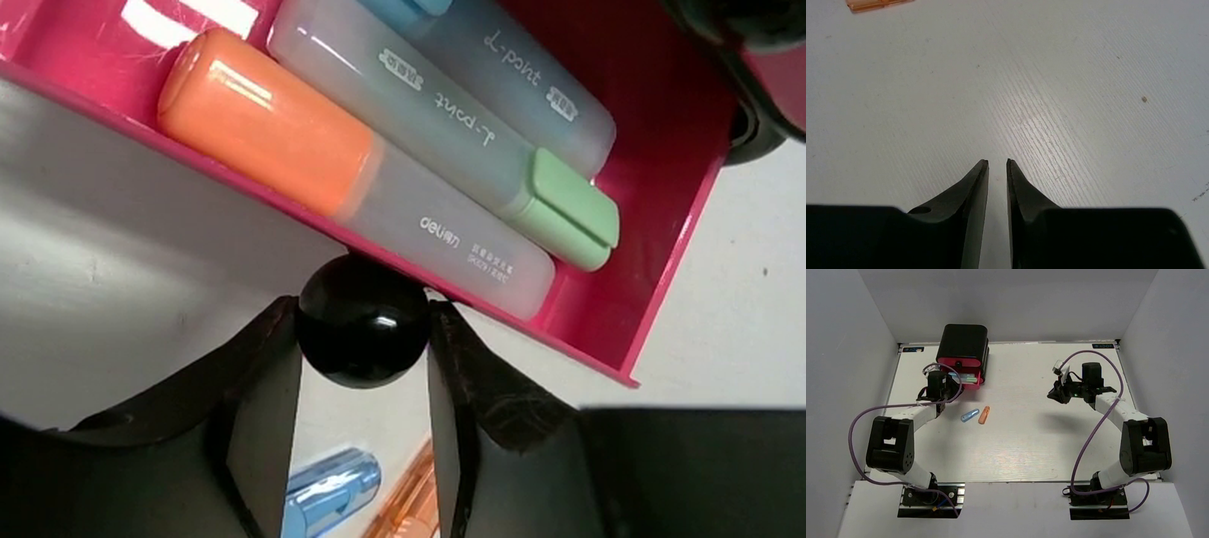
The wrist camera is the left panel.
the green cap seen at (x=568, y=213) distance from lens: 17 centimeters.
the green cap seen at (x=568, y=213) side relative to gripper (left/right): Right.
